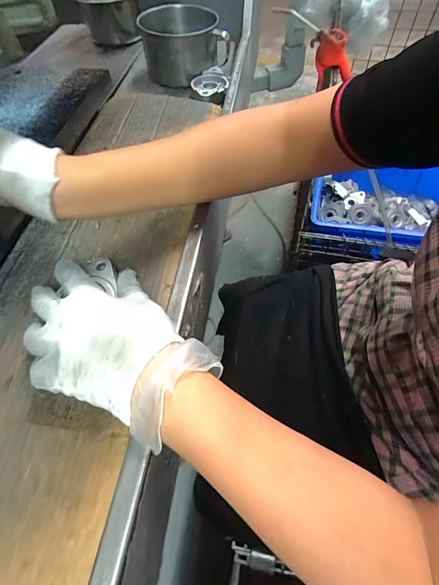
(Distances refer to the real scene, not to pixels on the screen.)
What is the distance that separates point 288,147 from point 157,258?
0.178 meters

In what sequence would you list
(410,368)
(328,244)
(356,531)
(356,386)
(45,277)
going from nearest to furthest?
(356,531)
(45,277)
(410,368)
(356,386)
(328,244)

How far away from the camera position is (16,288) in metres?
0.321

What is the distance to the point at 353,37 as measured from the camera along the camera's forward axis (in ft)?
2.663

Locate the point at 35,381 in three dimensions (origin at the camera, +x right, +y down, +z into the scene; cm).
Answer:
(-14.4, 6.8, 25.3)

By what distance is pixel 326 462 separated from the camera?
0.230 m

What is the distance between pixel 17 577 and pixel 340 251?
0.833 metres

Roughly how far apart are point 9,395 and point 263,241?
1219 millimetres

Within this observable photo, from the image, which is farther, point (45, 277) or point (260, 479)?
point (45, 277)

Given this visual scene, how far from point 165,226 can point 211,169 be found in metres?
0.098

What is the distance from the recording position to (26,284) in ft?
1.055

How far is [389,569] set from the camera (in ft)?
0.642

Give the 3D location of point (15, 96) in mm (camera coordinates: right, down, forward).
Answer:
(-305, -295, 452)

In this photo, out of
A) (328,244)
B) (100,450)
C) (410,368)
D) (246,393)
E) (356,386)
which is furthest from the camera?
(328,244)

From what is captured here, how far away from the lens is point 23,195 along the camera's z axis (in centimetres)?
24.1

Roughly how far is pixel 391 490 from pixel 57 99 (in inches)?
23.81

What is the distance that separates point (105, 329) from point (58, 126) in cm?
35.6

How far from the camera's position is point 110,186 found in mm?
265

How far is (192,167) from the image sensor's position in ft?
0.953

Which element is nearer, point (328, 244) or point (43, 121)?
point (43, 121)

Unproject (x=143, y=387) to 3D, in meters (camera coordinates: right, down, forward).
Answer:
(-0.050, 0.062, 0.215)

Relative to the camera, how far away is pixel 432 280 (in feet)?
0.858

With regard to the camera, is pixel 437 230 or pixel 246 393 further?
pixel 246 393
